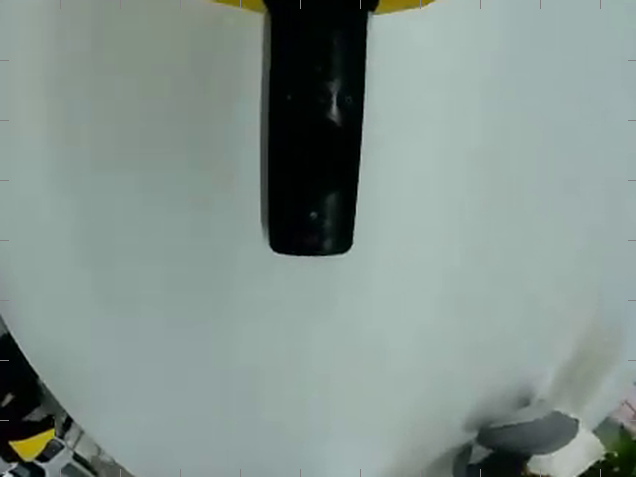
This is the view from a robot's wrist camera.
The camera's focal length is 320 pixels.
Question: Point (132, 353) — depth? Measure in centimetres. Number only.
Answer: 18.8

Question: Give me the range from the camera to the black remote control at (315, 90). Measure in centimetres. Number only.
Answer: 10.4

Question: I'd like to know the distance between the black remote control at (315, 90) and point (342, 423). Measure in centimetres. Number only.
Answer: 24.7

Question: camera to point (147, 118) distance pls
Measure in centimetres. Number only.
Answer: 12.5

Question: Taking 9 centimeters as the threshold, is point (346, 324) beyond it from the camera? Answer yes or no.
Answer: yes

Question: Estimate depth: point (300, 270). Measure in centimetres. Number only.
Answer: 16.4

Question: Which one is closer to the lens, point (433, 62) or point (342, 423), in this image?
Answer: point (433, 62)

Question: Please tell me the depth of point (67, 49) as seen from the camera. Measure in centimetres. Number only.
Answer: 10.3

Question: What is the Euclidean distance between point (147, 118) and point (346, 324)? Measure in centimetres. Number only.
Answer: 15.2

